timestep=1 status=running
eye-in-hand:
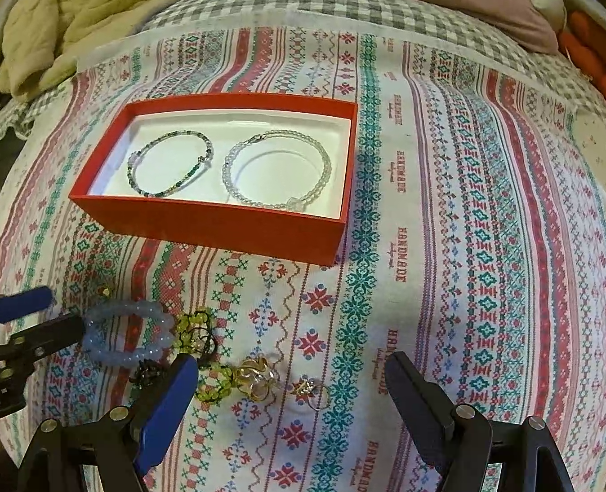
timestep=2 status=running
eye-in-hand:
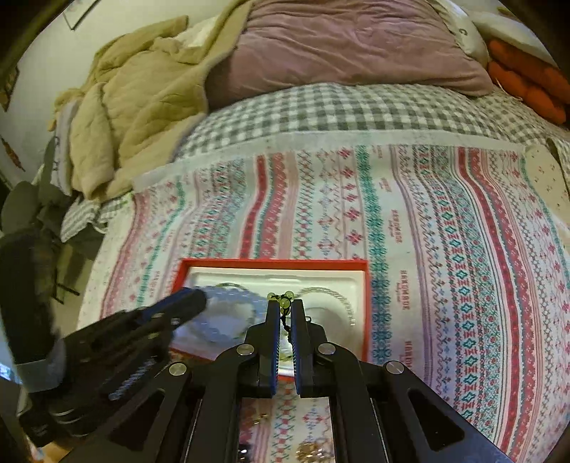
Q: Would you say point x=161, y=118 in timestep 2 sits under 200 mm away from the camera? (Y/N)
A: N.
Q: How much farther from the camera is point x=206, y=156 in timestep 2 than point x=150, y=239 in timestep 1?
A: 150 mm.
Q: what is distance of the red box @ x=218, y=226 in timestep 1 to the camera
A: 147 mm.
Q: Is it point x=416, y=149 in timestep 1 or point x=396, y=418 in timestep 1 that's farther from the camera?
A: Point x=416, y=149 in timestep 1.
